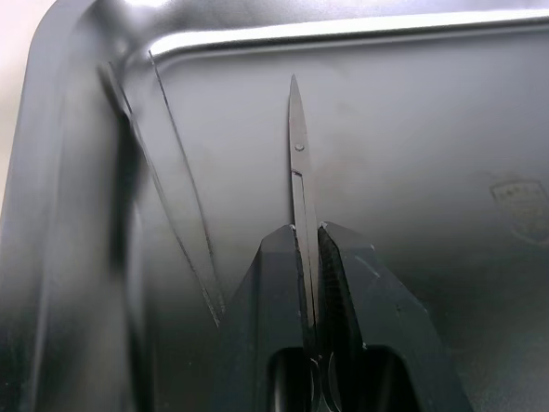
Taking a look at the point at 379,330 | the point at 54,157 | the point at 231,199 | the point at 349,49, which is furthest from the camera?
the point at 349,49

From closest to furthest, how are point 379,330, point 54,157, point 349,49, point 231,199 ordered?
point 379,330 < point 54,157 < point 231,199 < point 349,49

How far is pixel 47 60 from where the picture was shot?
0.098 m

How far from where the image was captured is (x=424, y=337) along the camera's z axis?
0.201 feet

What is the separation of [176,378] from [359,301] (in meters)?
0.051

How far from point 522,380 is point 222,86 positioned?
125mm

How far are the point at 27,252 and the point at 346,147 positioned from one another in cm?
9.4

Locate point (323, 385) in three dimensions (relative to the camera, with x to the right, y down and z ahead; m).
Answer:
(0.011, 0.039, 0.080)

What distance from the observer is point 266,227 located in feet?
0.357

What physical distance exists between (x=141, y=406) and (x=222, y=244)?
4.4 centimetres

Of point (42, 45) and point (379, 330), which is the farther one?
point (42, 45)

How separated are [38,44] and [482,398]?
14.9 cm

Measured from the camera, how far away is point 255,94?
0.426 feet

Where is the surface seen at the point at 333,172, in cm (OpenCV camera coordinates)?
(1.9, -1.1, 11.6)

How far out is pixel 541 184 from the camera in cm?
12.1

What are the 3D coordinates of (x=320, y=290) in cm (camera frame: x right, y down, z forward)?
(1.1, 2.0, 8.7)

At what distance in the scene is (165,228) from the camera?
106 millimetres

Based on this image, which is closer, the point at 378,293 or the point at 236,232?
the point at 378,293

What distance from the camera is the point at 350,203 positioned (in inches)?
4.35

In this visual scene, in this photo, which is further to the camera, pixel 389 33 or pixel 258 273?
pixel 389 33

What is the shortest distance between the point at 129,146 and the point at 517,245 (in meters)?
0.124

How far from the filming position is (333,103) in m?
0.130

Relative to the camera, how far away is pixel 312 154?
11.9 cm
